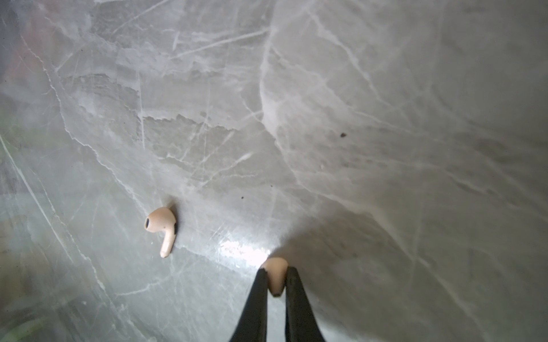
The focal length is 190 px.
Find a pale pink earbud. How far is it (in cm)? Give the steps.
Pixel: (160, 220)
Edge pixels: (153, 211), (172, 245)
Apparent size = √((172 - 153)² + (245 - 211)²) = 39 px
Real size ≈ 2.6 cm
Distance from the camera = focal length · real size / apparent size = 190 · 2.6 / 39 = 12.7 cm
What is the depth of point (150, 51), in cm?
13.2
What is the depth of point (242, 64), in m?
0.11
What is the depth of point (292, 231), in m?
0.10
